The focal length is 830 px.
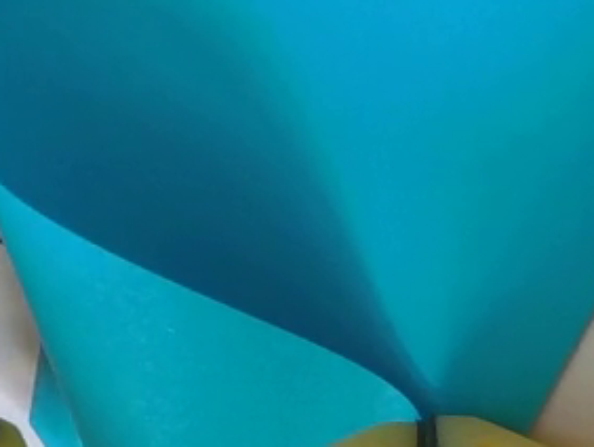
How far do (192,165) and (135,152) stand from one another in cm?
1.1

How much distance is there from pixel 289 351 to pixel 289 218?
17 mm

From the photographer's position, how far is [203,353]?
11.8 cm

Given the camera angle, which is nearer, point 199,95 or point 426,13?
point 426,13

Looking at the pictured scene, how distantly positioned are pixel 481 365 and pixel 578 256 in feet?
0.060

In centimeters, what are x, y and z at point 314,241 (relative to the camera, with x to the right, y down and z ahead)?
(0.2, 0.2, 10.2)

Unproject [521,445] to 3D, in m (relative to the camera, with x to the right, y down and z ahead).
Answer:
(0.022, 0.022, 0.081)

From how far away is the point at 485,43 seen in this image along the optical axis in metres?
0.079

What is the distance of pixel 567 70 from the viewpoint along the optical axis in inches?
2.91

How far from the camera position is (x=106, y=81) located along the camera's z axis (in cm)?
12.3

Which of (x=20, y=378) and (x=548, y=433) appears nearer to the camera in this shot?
(x=548, y=433)

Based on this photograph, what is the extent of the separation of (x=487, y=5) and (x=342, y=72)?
2.0 cm

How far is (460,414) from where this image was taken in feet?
0.311

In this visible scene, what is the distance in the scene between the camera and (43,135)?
13.3cm

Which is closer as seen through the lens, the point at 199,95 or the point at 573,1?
the point at 573,1

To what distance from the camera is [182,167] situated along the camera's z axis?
116 millimetres

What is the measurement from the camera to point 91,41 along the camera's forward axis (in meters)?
0.123

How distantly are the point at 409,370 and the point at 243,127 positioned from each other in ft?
0.119

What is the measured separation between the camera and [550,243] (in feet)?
0.262

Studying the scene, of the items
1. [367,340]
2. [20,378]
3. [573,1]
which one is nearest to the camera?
[573,1]

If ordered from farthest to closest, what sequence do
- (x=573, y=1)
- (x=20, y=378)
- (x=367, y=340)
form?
(x=20, y=378) → (x=367, y=340) → (x=573, y=1)

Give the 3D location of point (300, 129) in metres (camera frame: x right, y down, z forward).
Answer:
(0.001, -0.011, 0.100)
